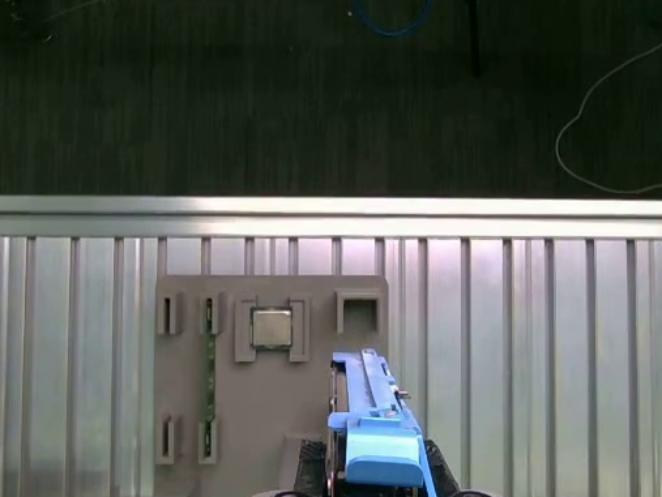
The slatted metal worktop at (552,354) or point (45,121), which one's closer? The slatted metal worktop at (552,354)
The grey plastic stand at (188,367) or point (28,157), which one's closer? The grey plastic stand at (188,367)
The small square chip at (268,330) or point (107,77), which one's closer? The small square chip at (268,330)
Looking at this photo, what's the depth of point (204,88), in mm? 1281mm
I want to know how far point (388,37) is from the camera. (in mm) 1291mm
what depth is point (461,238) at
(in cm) 47.8cm
